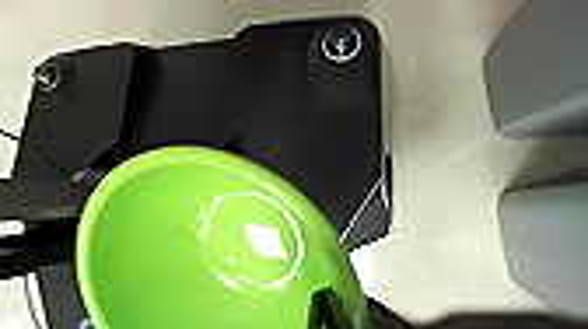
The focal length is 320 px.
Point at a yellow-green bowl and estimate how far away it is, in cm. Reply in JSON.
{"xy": [211, 250], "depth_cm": 16.9}
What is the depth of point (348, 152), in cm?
42.5
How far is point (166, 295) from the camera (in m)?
0.157
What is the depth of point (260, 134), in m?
0.462
